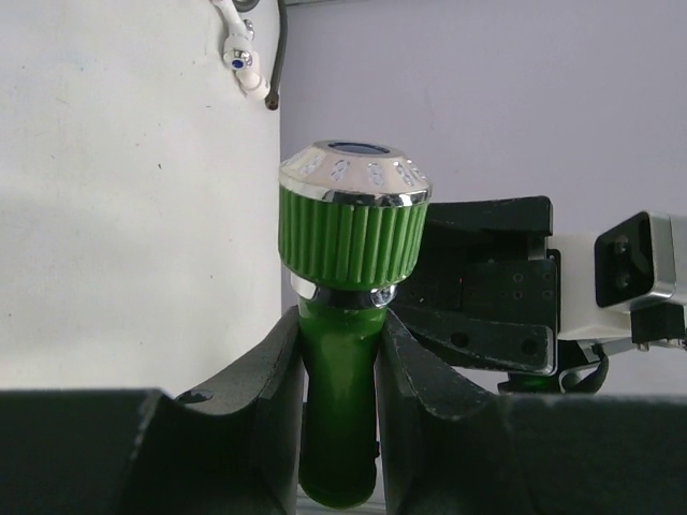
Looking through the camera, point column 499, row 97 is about 777 millimeters away.
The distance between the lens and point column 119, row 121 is 361 millimeters.
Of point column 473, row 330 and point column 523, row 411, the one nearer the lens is point column 523, row 411.
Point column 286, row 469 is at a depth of 86 millimeters.
